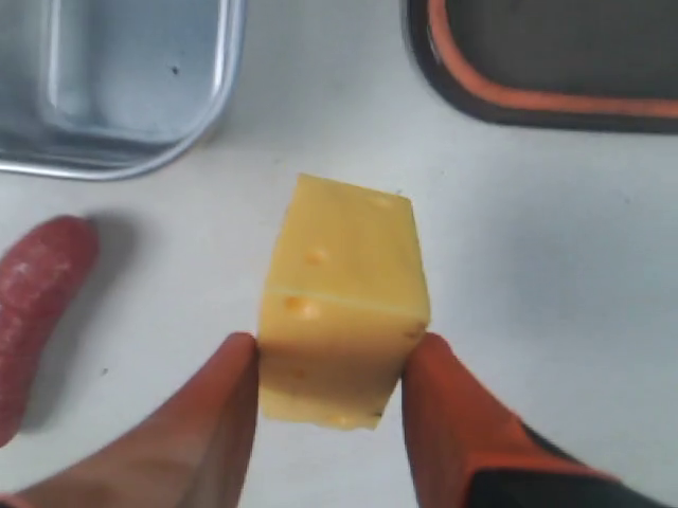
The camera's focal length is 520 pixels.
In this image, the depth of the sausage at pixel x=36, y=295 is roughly 7.2 in.
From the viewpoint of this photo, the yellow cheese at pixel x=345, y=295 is 4.1 in away.
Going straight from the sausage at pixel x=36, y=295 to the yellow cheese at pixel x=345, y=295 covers 5.2 in.
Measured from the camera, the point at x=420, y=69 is 8.0 in away.
